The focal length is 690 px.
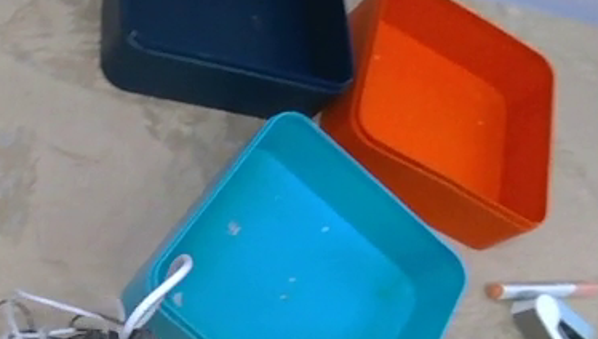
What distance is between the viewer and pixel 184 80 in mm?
498

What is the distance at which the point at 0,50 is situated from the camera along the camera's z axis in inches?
18.25

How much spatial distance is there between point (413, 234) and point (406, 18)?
9.14 inches

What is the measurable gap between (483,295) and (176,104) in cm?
30.0

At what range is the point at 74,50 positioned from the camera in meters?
0.49

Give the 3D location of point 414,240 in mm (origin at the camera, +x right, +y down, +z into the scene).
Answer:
(82, 54, 532)

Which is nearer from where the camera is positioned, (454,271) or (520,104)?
(454,271)

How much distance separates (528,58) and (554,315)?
23.4 centimetres

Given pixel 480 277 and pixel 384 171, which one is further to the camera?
pixel 480 277

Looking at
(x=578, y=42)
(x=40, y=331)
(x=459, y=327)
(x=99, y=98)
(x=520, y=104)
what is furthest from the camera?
(x=578, y=42)

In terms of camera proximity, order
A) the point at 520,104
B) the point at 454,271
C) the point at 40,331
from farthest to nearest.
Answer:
the point at 520,104 → the point at 454,271 → the point at 40,331

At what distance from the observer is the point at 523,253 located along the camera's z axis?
650mm

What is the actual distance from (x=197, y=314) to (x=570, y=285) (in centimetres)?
35.6

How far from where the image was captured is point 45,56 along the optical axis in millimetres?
480

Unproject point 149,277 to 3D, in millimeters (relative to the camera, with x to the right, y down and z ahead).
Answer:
(-89, 64, 397)

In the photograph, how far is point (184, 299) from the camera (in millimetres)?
456

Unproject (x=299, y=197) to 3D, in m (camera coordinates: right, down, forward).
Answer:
(-0.002, 0.022, 0.543)

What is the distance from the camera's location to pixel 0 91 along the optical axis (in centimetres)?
45.0

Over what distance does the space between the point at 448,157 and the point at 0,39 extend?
1.294 ft

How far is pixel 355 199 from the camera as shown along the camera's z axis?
0.53 metres

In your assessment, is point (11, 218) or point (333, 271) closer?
point (11, 218)

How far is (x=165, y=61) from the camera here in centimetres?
47.3

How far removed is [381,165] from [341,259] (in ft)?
0.26
